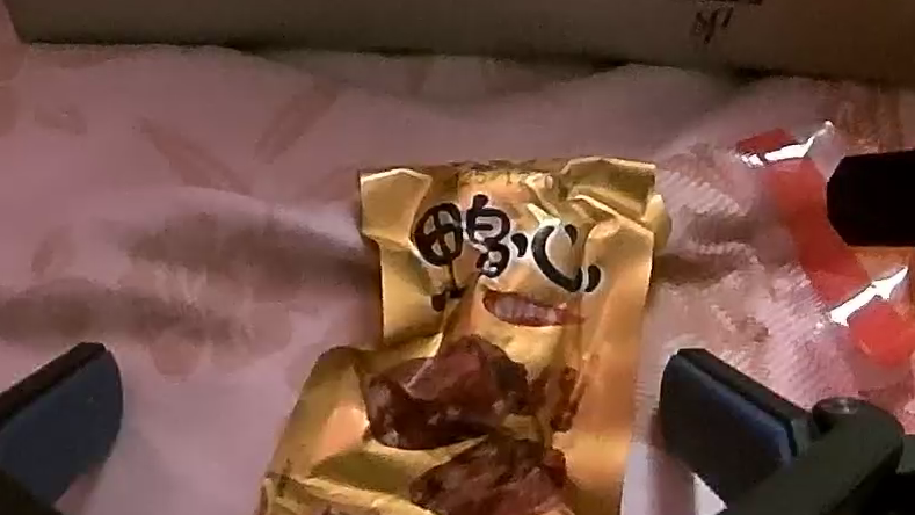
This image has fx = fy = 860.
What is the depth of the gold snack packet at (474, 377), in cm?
15.7
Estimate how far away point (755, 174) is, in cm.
19.0
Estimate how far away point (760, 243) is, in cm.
18.3
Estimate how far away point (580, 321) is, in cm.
15.6
